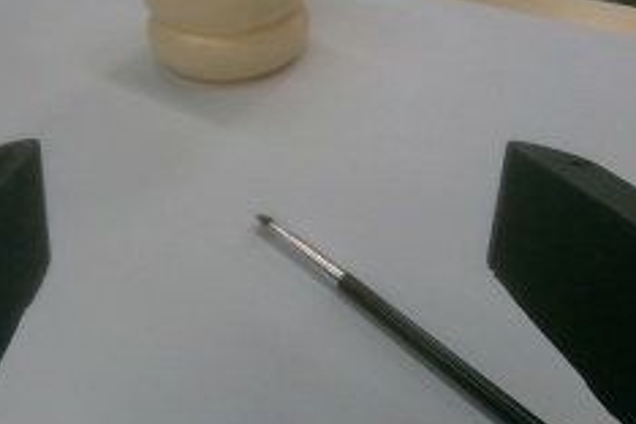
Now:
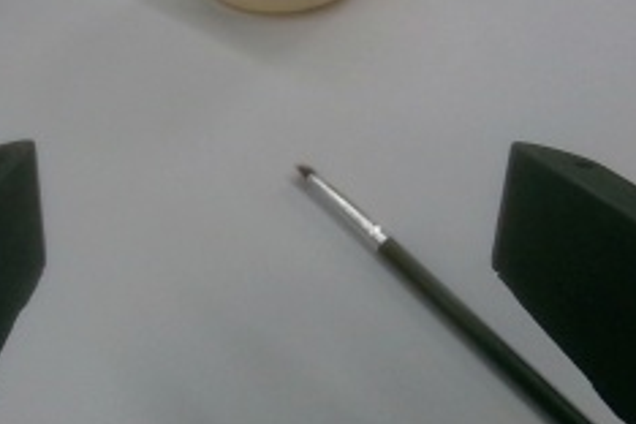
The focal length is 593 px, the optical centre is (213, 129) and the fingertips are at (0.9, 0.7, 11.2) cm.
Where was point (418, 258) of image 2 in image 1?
[375, 290]
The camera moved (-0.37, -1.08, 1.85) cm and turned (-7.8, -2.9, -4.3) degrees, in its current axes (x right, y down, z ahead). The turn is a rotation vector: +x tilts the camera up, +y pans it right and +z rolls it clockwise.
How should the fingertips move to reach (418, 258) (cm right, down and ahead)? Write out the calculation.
Same point in image 1: (375, 290)
Lens distortion: small
With the camera's turn undone = (375, 290) rotated by (7.8, 2.9, 4.3) degrees = (393, 220)
Shift in y = 220 - 258 = -38 px
Pixels from centre = 220 - 129 = 91 px
Depth = (focal length * move down - pixels from centre * move ahead) / shift = (593 * (-1.08) - 91 * 1.85) / (-38) = (-640.44 - 168.35) / (-38) = -808.79 / (-38) = 21.3 cm
Right of the camera = (x - centre x) * depth / focal length = (418 - 213) * 21.3 / 593 = 7.4 cm
Down from the camera = (y - centre y) * depth / focal length = (258 - 129) * 21.3 / 593 = 4.6 cm
From the fingertips = (right, down, depth) - fingertips = (7.4, 4.6, 21.3) - (0.9, 0.7, 11.2) = (6.5, 3.9, 10.1) cm
Would the fingertips close on that exact spot? no
